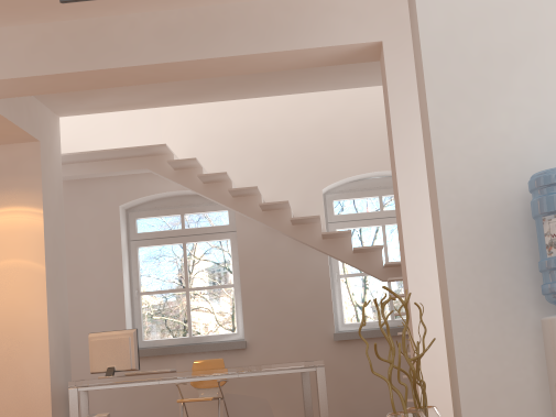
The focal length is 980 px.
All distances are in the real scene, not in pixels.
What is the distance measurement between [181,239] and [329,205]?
1753 mm

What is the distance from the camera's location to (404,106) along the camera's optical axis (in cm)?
693

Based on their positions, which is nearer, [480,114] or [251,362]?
[480,114]

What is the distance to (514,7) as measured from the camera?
4.47 meters

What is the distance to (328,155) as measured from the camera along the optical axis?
430 inches

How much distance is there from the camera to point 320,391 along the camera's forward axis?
28.4 ft

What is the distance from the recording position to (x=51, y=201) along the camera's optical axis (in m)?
9.37

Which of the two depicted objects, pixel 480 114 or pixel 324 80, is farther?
pixel 324 80

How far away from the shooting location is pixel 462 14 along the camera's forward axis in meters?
4.48

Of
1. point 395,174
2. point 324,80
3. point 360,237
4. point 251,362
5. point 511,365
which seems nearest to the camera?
point 511,365

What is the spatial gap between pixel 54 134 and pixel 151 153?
1.06 meters

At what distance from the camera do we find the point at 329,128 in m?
11.0

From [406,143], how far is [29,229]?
395cm

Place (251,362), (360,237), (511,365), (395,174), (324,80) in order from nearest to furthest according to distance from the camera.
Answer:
1. (511,365)
2. (395,174)
3. (324,80)
4. (251,362)
5. (360,237)

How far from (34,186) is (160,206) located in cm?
240

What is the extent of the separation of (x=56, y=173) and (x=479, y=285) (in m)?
6.21

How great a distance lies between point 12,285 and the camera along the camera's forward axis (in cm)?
901

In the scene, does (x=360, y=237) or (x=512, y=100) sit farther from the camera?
(x=360, y=237)

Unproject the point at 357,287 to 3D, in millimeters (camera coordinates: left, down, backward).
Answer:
(-1036, 1034, -12792)

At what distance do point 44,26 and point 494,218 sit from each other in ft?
13.7

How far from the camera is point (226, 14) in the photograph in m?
7.12

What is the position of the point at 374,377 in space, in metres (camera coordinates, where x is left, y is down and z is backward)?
(-1.04, 1.82, -10.56)

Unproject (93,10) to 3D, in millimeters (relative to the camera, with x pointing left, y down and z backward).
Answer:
(1339, -1435, -7032)
